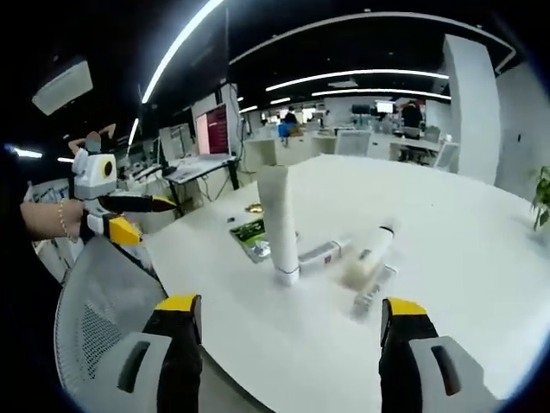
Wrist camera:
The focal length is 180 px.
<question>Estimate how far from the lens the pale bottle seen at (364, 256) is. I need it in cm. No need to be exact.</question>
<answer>approximately 25 centimeters</answer>
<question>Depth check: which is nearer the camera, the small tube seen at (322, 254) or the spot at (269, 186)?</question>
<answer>the spot at (269, 186)</answer>
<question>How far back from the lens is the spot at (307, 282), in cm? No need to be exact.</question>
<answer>approximately 28 centimeters</answer>
